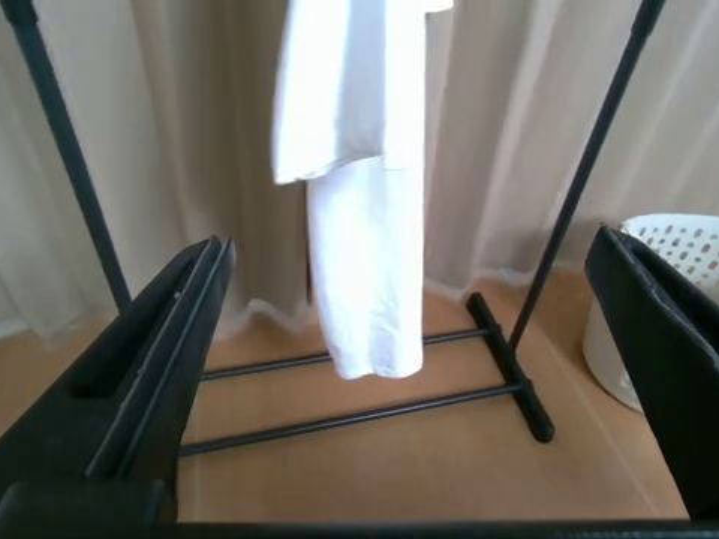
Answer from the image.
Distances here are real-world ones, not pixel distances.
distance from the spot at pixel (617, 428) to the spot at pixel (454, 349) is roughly 38 centimeters
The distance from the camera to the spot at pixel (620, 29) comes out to 89 centimeters.
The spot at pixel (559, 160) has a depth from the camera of 109 centimeters.
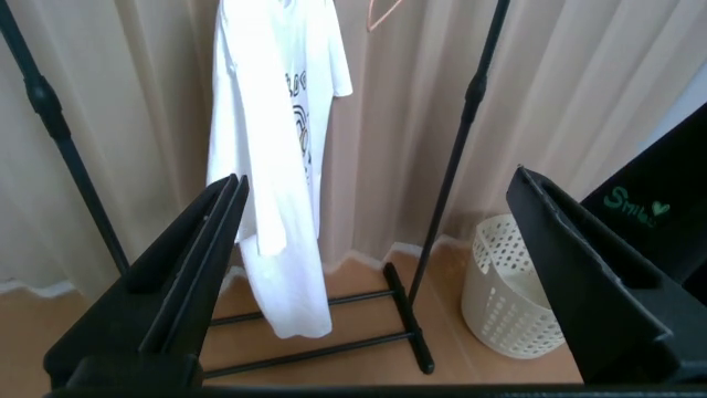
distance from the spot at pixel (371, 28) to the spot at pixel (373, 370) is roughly 94 centimeters
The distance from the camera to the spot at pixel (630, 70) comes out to 110 centimeters.
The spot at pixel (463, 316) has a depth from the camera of 121 centimeters.
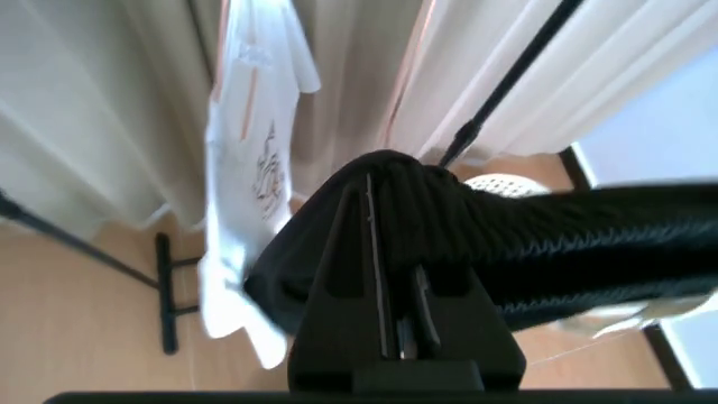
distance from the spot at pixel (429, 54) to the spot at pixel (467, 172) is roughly 78 centimeters
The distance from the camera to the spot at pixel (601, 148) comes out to 150 centimeters.
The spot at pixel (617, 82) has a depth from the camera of 116 centimeters.
